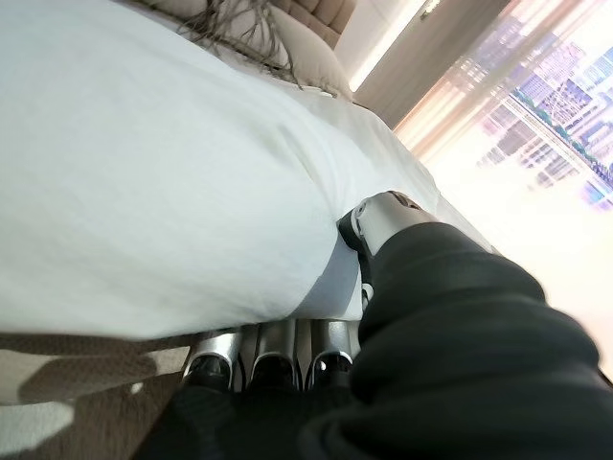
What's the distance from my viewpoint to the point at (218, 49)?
The point at (218, 49) sits about 81.2 centimeters away.
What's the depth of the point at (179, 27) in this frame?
73.3 centimeters or so.
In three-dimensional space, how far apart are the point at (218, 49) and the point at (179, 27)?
I get 11.1 centimeters.
